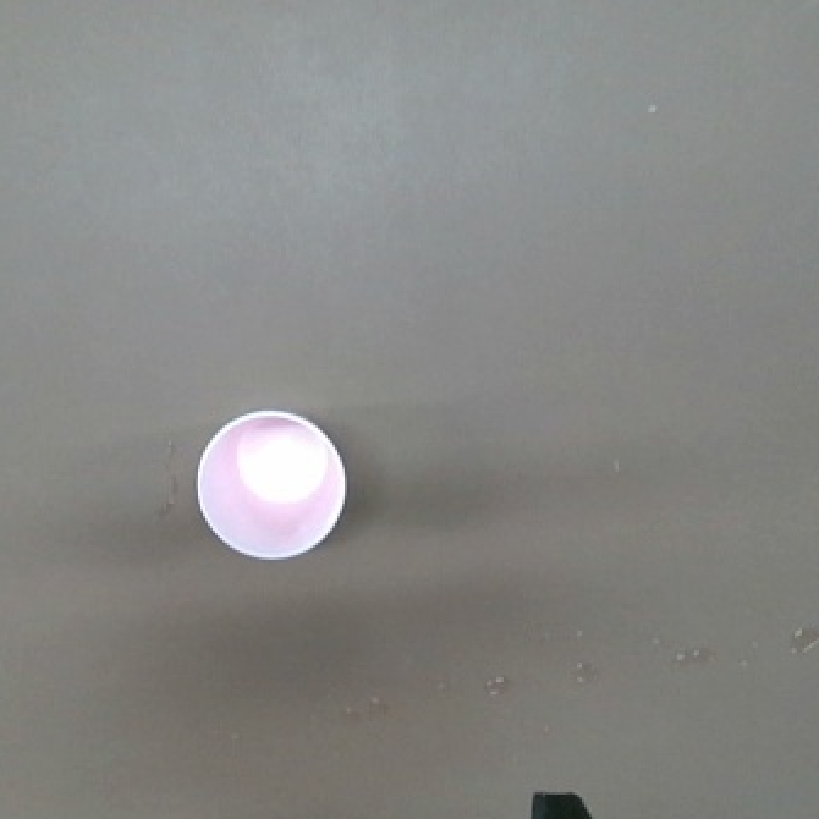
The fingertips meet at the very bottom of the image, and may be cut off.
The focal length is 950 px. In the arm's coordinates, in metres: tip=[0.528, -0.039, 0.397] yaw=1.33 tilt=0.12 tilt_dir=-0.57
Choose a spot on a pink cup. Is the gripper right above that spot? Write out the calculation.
Pink cup: at (272, 475)
Going straight down, the gripper lands at: (325, 421)
Offset right in the image ≈ -0.032 m
Offset up in the image ≈ -0.030 m
Image right, in the arm's axes = (cos(yaw), sin(yaw)) = (cos(1.33), sin(1.33)) = (0.238, 0.971)
Image up, in the arm's axes = (-sin(yaw), cos(yaw)) = (-0.971, 0.238)
Move = offset right · image right + offset up · image up = -0.032 · (0.238, 0.971) + (-0.030) · (-0.971, 0.238) = (0.022, -0.038) m
Target = tip + move = (0.528, -0.039) + (0.022, -0.038) = (0.550, -0.077) m
Length of the move = √(0.022² + (-0.038)²) = 0.044 m
Lined up (within 0.02 m)? 0.044 ≥ 0.02, so no
